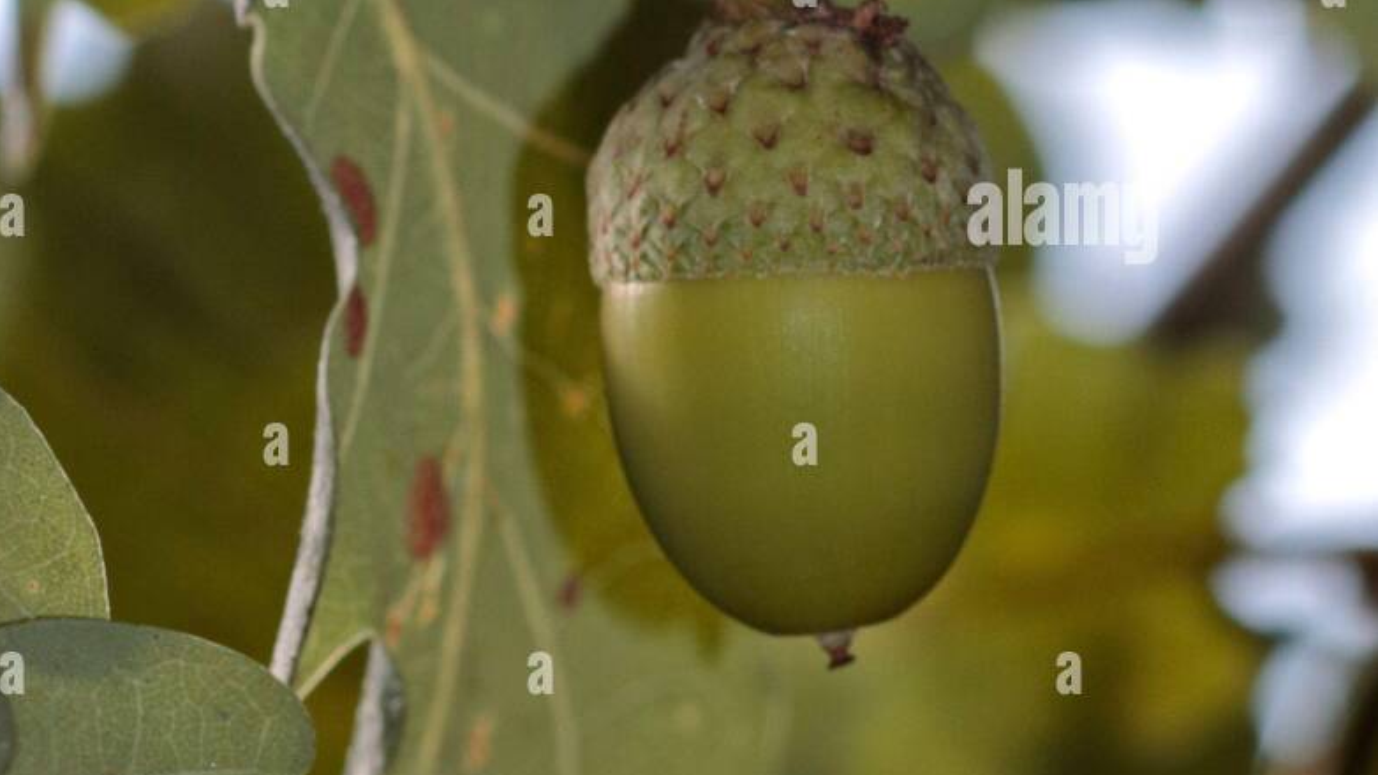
(1) How much jaw opening does the green acorn at 800,317 require? Report lengths in mm. Roughly is fine. Tell me briefly.
Solution: roughly 14mm
(2) From end to end, how long is the green acorn at 800,317? Report lengths in mm. Roughly is fine. Tell me briefly.
Solution: Maybe 23mm.
(3) What depth would a depth sensor at the camera report for the green acorn at 800,317? Report lengths in mm. Roughly is fine. Tell me briefly.
Solution: Estimated at 165mm.
